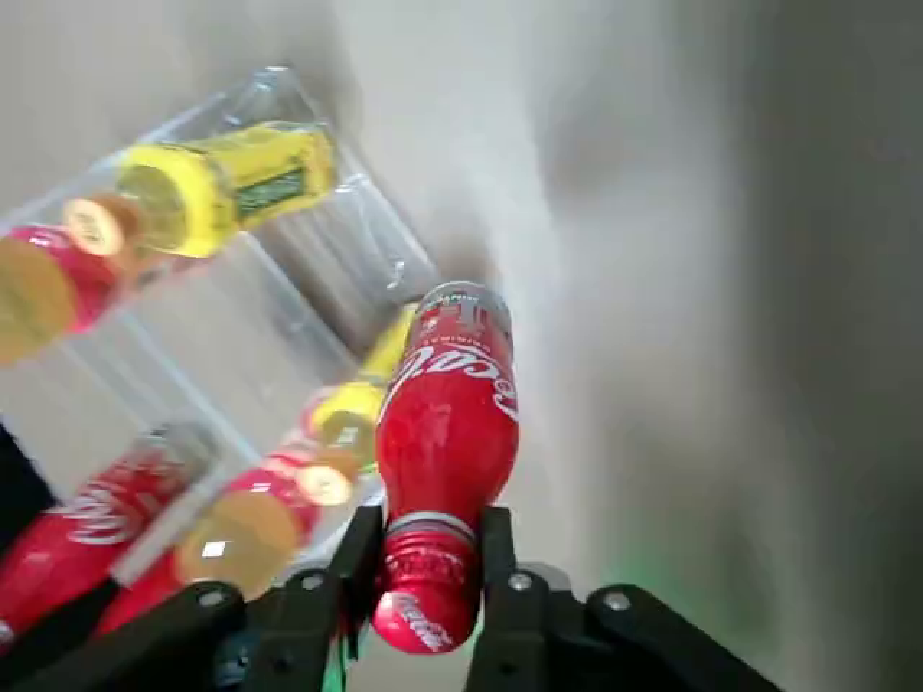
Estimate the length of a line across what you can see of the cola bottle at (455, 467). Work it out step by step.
True size ≈ 4.2 cm
Edge pixels: (378, 466), (512, 468)
Apparent size = √((512 - 378)² + (468 - 466)²) = 134 px
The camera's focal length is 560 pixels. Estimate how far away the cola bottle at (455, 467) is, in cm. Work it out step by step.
Depth = focal length × true size / apparent size = 560 × 4.2 / 134 = 17.6 cm
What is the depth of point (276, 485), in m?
0.360
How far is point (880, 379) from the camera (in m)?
0.429
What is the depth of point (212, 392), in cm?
62.0
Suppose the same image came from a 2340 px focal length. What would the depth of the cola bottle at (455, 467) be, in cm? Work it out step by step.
Depth = focal length × true size / apparent size = 2340 × 4.2 / 134 = 73.3 cm
